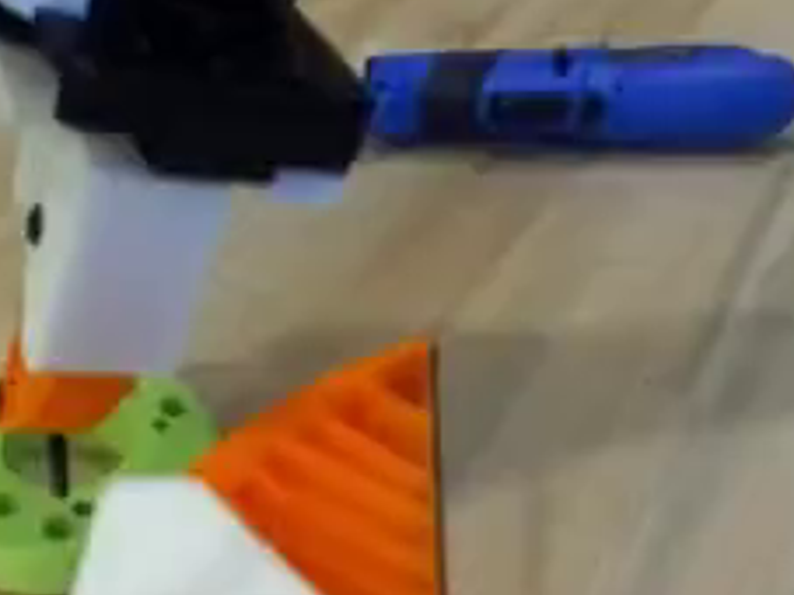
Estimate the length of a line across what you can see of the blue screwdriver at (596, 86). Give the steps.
Real size ≈ 4.3 cm
Edge pixels: (596, 47), (596, 145)
Apparent size = 145 - 47 = 98 px
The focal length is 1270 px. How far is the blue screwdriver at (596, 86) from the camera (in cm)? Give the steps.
Distance from the camera = focal length · real size / apparent size = 1270 · 4.3 / 98 = 55.7 cm
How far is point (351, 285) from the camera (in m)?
0.48
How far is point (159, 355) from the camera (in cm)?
27.6
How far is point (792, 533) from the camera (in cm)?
40.0
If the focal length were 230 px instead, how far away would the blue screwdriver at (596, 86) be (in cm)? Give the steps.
Distance from the camera = focal length · real size / apparent size = 230 · 4.3 / 98 = 10.1 cm
